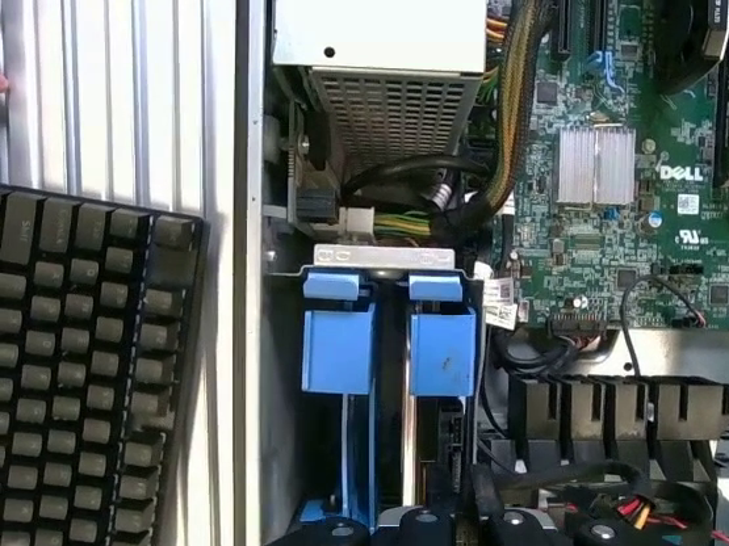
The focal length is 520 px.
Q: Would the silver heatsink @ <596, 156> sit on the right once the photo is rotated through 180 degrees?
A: no
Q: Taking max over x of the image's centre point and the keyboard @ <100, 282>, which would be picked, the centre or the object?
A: the centre
